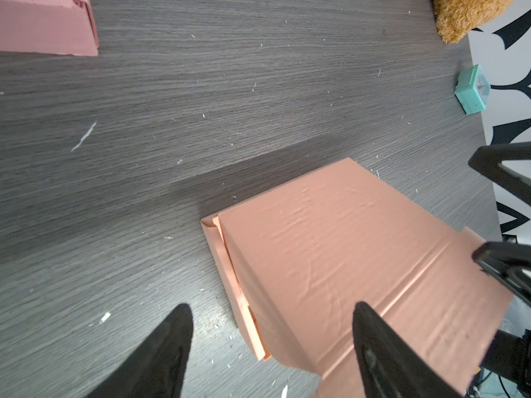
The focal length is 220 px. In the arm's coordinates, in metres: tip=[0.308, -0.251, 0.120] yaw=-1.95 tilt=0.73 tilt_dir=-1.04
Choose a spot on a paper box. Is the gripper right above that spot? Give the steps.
Paper box: at (329, 242)
Where the gripper would land: (206, 266)
Offset right in the picture ≈ 0.057 m
Offset up in the picture ≈ 0.024 m
Picture right, in the arm's axes = (cos(yaw), sin(yaw)) = (cos(-1.95), sin(-1.95)) = (-0.370, -0.929)
Picture up, in the arm's axes = (-sin(yaw), cos(yaw)) = (0.929, -0.370)
Move = offset right * picture right + offset up * picture up = 0.057 * (-0.370, -0.929) + 0.024 * (0.929, -0.370) = (0.001, -0.062) m
Goal = tip + move = (0.308, -0.251) + (0.001, -0.062) = (0.309, -0.313) m
Length of the move = sqrt(0.001^2 + (-0.062)^2) = 0.062 m
Lined up (within 0.02 m)? 0.062 >= 0.02, so no
